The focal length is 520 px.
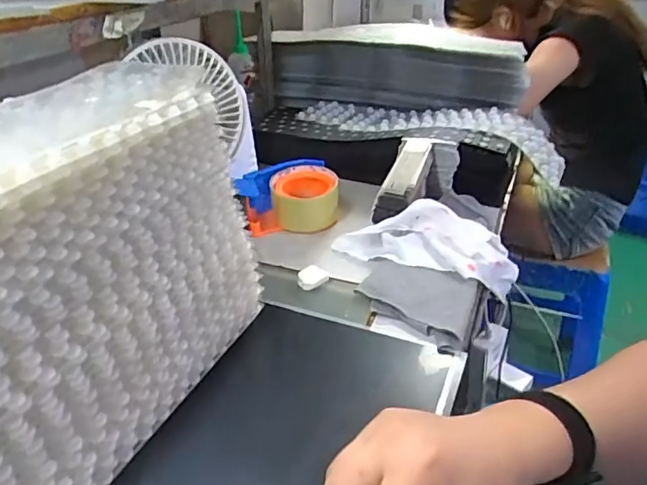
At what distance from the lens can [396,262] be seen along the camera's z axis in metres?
0.552

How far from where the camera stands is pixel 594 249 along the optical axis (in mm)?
1382

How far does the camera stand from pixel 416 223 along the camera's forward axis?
581 millimetres

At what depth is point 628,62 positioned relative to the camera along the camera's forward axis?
1.204 meters

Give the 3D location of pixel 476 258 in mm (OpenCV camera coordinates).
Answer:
(158, 16, 540)

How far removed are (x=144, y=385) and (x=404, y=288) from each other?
0.258 meters

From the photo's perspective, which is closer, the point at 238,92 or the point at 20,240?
the point at 20,240

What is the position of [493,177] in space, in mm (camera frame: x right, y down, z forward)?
(220, -84, 675)

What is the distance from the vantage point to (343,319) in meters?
0.486

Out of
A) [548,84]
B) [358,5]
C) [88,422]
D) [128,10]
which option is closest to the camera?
[88,422]

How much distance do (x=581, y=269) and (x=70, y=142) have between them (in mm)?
1347

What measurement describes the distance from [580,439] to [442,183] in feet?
1.283

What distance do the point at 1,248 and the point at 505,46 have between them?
0.883m

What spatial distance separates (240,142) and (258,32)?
1.209 feet

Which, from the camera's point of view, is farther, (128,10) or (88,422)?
(128,10)

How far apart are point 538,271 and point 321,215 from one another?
0.916m

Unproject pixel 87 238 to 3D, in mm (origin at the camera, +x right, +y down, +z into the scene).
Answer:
(-134, -3, 297)

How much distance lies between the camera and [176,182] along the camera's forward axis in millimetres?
361

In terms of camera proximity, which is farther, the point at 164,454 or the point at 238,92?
the point at 238,92

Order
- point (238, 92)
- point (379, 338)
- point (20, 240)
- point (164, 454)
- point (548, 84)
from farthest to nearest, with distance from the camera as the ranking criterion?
1. point (548, 84)
2. point (238, 92)
3. point (379, 338)
4. point (164, 454)
5. point (20, 240)

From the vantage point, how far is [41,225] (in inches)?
10.76

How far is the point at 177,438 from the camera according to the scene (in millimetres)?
377

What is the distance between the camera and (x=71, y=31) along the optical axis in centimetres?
47.3
